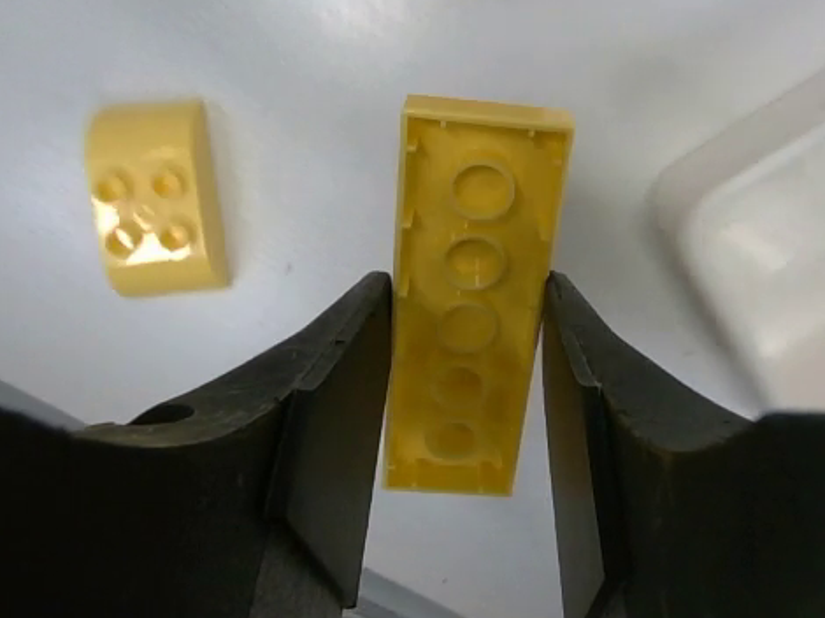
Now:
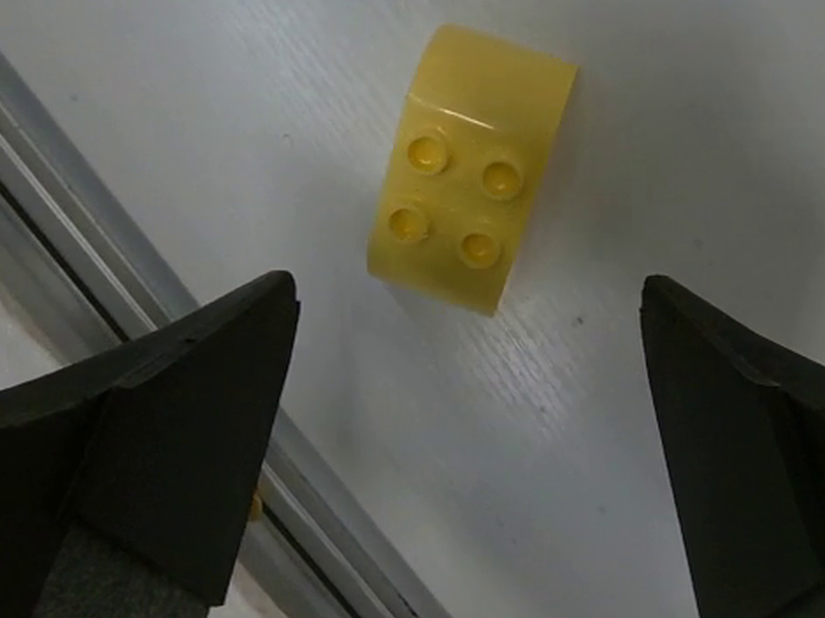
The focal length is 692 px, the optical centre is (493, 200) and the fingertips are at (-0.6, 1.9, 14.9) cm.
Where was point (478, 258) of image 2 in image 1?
[179, 244]
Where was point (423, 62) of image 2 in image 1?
[86, 133]
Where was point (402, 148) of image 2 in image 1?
[95, 193]
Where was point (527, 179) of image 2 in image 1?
[185, 177]
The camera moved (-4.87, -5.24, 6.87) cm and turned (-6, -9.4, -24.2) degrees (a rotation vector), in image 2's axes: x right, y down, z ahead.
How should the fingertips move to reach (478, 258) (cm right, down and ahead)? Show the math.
Match in image 1: (179, 244)
Lens distortion: small
Corrected for the turn = (179, 244) rotated by (6, 9.4, 24.2) degrees = (326, 70)
Shift in y = 70 - 258 = -188 px
Pixels from centre = 70 - 200 = -130 px
Depth = (focal length * move down - pixels from centre * move ahead) / shift = (692 * (-5.24) - (-130) * 6.87) / (-188) = (-3626.08 - (-893.1)) / (-188) = -2732.98 / (-188) = 14.5 cm
Right of the camera = (x - centre x) * depth / focal length = (478 - 493) * 14.5 / 692 = -0.3 cm
Down from the camera = (y - centre y) * depth / focal length = (258 - 200) * 14.5 / 692 = 1.2 cm
Offset = (right, down, depth) - fingertips = (-0.3, 1.2, 14.5) - (-0.6, 1.9, 14.9) = (0.3, -0.7, -0.4) cm
Would closing now pinch that exact spot? yes
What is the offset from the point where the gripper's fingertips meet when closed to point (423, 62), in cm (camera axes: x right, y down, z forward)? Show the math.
Match in image 1: (86, 133)
Lens distortion: small
Corrected for the turn = (86, 133) rotated by (6, 9.4, 24.2) degrees = (288, -64)
Shift in x = 288 - 423 = -135 px
Pixels from centre = 288 - 493 = -205 px
Depth = (focal length * move right - pixels from centre * move ahead) / shift = (692 * (-4.87) - (-205) * 6.87) / (-135) = (-3370.04 - (-1408.35)) / (-135) = -1961.69 / (-135) = 14.5 cm
Right of the camera = (x - centre x) * depth / focal length = (423 - 493) * 14.5 / 692 = -1.5 cm
Down from the camera = (y - centre y) * depth / focal length = (62 - 200) * 14.5 / 692 = -2.9 cm
Offset = (right, down, depth) - fingertips = (-1.5, -2.9, 14.5) - (-0.6, 1.9, 14.9) = (-0.9, -4.8, -0.4) cm
Would closing now pinch that exact spot? no
